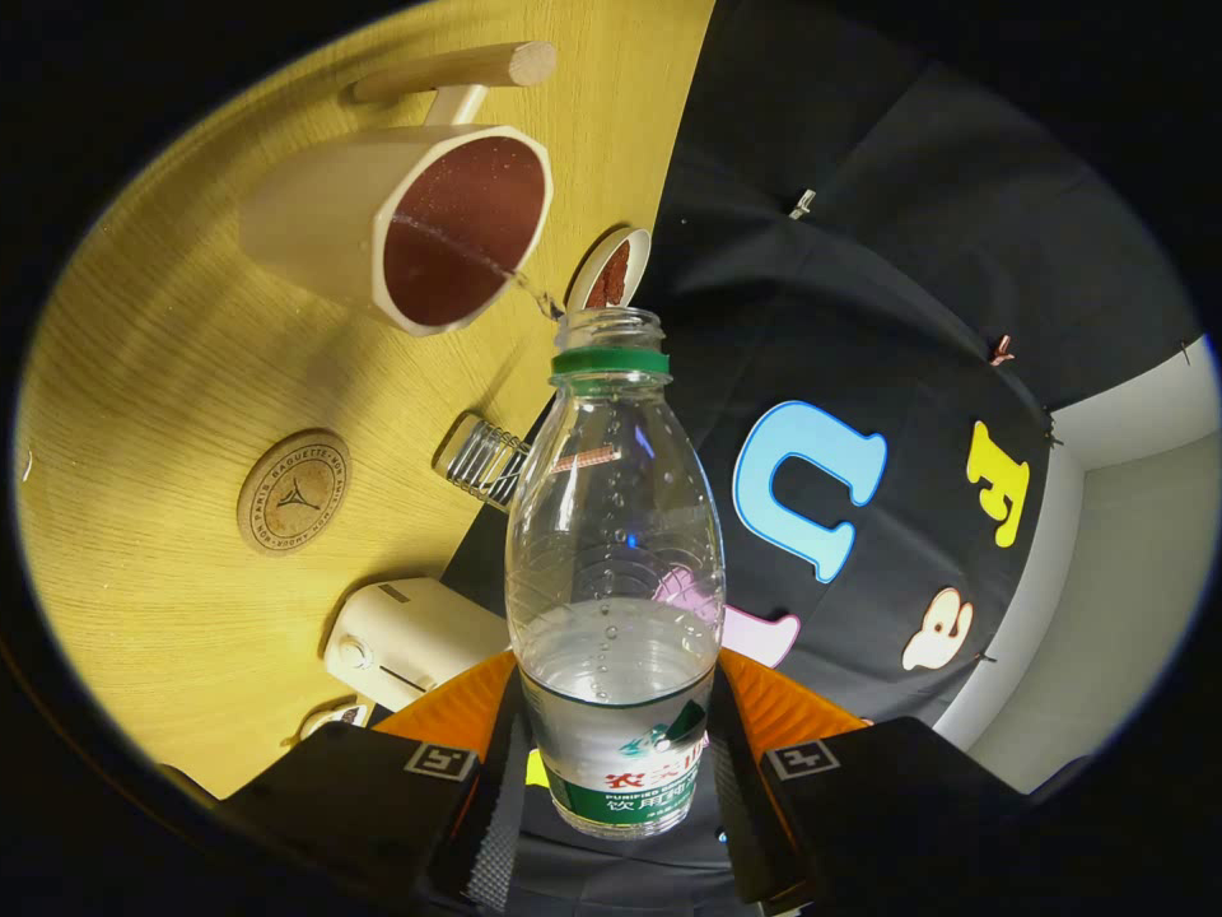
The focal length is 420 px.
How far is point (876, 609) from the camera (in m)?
0.677
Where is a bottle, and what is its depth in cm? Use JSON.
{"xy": [615, 562], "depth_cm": 9.5}
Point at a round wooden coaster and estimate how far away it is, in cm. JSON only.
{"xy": [292, 492], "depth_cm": 20.3}
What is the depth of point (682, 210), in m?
0.788
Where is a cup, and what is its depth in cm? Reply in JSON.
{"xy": [377, 208], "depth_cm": 6.0}
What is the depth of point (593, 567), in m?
0.095
